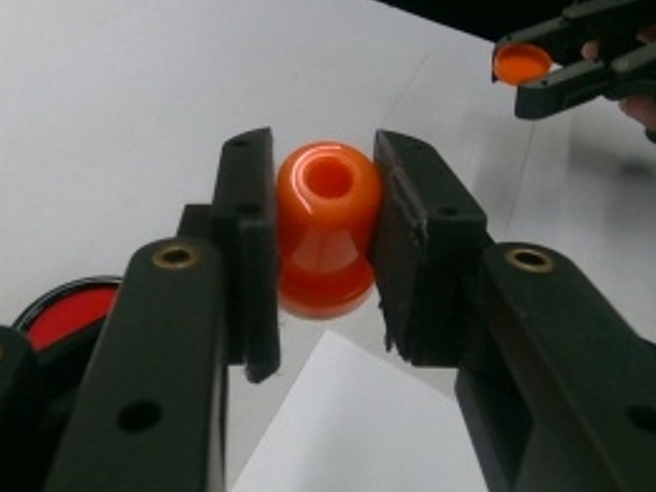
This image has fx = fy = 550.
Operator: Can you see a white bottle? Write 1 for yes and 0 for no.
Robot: 0
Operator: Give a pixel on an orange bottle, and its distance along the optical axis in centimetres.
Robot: 326,230, 9.6 cm
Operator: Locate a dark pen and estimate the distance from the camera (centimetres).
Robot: I can't tell, because I don't see any dark pen.
